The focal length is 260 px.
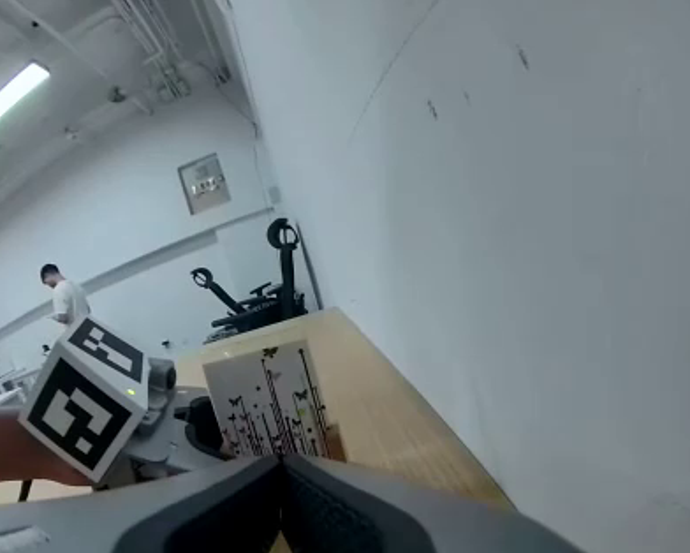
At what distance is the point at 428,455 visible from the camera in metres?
0.207

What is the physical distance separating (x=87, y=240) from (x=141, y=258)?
735 millimetres

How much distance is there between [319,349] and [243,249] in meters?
2.354

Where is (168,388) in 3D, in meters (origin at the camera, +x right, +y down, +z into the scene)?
(-0.128, 0.080, 0.155)

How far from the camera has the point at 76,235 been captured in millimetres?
2126

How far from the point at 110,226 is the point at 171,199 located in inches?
31.42

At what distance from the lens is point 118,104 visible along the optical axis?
191.5cm

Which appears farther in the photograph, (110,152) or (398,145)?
(110,152)

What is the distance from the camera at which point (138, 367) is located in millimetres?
131

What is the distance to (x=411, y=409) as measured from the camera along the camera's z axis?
0.279 m

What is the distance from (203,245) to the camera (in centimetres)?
255.7

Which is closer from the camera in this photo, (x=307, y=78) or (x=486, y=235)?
(x=486, y=235)

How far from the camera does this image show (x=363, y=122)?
25.6 centimetres

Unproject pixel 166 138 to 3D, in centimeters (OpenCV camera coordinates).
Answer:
(-174.4, -152.1, 229.2)

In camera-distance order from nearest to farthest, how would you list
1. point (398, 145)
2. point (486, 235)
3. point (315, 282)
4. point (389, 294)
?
point (486, 235) < point (398, 145) < point (389, 294) < point (315, 282)

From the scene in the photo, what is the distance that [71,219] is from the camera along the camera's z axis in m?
2.091

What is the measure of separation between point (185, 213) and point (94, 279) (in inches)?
55.59

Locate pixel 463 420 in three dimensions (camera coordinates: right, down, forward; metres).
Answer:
(0.108, 0.119, 0.209)

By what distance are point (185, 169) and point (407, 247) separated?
2889 mm

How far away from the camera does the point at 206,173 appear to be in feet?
7.988

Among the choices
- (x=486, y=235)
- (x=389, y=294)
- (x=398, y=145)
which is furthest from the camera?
(x=389, y=294)

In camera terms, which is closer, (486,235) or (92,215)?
(486,235)

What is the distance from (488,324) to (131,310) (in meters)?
3.389
